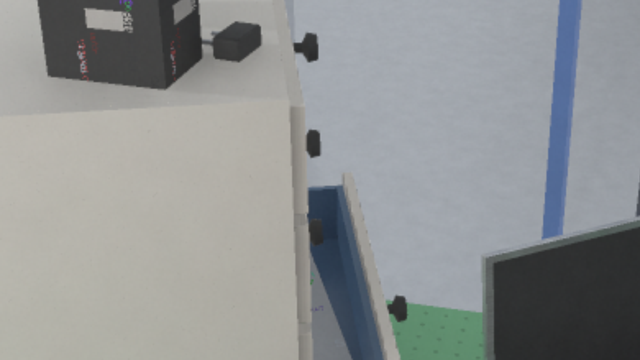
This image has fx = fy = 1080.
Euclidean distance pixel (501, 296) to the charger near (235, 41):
479 millimetres.
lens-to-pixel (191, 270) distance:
806 millimetres.
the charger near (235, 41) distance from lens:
807 millimetres.
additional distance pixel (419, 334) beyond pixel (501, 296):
196 millimetres.
